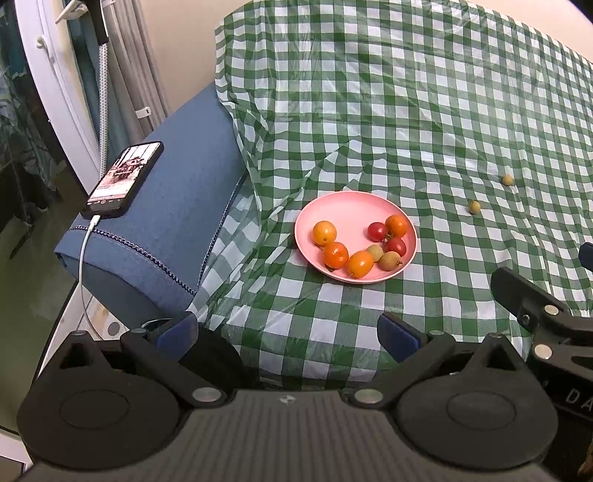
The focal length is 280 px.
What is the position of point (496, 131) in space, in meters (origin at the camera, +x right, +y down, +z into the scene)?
(0.557, -0.310, 0.533)

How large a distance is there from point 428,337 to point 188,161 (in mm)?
390

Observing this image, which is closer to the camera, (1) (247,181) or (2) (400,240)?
(2) (400,240)

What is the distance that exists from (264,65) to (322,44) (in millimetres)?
165

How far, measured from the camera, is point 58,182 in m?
0.920

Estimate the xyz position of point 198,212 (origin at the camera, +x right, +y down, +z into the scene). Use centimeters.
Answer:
(-12.7, -4.8, 37.0)

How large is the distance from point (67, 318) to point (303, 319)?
96.8 cm

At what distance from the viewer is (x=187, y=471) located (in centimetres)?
3.4

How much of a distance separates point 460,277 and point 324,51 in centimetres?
61.0

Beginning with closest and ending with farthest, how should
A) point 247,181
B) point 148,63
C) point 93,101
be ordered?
point 247,181 < point 93,101 < point 148,63

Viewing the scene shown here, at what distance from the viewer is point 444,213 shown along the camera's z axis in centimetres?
47.1

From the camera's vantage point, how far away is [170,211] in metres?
0.326

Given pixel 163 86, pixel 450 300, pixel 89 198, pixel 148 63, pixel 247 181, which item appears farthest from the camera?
pixel 163 86

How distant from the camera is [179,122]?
0.456 metres

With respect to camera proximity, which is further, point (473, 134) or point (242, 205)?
point (473, 134)

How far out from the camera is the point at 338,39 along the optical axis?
0.551 m

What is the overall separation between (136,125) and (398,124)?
78.7 centimetres

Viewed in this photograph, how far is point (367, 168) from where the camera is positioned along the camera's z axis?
0.569 m

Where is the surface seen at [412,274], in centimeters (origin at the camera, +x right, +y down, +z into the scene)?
(19.1, 4.2, 39.5)

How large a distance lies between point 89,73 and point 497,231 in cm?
117.0

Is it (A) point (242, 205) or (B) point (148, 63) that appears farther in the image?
(B) point (148, 63)

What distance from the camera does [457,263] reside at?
0.395m

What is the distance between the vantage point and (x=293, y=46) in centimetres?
57.1
